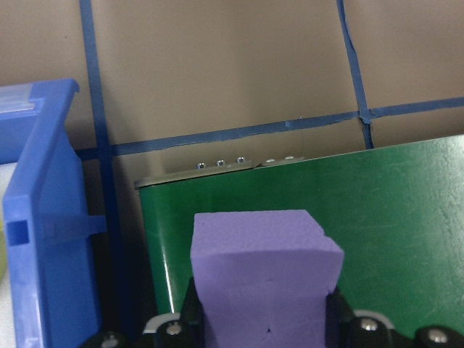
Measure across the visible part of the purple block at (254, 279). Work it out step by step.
Actual size ≈ 5.8 cm
Edges: (194, 279), (337, 279)
Apparent size = 337 - 194 = 143 px
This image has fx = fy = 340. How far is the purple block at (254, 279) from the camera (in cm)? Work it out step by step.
Depth = focal length * actual size / apparent size = 340 * 5.8 / 143 = 13.8 cm
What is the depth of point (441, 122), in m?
0.334
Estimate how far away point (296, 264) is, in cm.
13.6
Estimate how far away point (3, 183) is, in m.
0.245
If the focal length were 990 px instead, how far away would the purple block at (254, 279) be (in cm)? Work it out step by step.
Depth = focal length * actual size / apparent size = 990 * 5.8 / 143 = 40.2 cm
